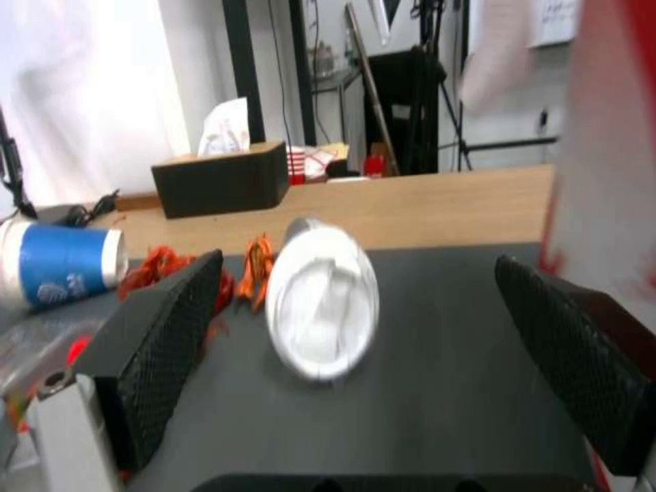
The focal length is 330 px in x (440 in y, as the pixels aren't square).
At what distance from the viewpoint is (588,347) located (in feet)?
0.256

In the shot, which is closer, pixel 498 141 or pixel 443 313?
pixel 443 313

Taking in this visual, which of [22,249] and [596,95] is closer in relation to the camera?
[596,95]

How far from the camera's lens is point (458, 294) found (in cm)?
33.3

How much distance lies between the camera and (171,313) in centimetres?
8.5

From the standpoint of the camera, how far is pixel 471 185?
563mm

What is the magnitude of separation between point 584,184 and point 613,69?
0.047 m

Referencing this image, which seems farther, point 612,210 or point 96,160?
point 96,160

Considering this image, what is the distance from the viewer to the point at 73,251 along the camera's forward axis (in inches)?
16.13

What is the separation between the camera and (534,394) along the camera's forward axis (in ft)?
0.763

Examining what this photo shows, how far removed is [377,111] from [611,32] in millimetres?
2505

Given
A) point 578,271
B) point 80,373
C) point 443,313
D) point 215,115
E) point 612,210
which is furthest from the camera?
point 215,115

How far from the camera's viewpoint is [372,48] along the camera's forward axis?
2595 mm

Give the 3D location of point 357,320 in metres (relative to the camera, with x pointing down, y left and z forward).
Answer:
(0.040, -0.022, 0.250)

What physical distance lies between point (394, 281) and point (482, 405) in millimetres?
149

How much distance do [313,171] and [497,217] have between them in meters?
0.709

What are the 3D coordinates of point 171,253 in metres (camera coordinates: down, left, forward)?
(0.004, 0.193, 0.409)

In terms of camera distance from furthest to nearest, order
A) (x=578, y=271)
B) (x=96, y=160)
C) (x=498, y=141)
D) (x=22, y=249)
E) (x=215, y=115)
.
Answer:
(x=498, y=141) → (x=96, y=160) → (x=215, y=115) → (x=22, y=249) → (x=578, y=271)

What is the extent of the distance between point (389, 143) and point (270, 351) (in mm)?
2397

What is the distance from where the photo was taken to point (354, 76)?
2060 mm

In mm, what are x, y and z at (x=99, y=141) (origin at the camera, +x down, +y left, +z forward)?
(-185, 515, 740)

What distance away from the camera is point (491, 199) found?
0.500 metres

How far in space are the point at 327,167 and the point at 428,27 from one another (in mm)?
996
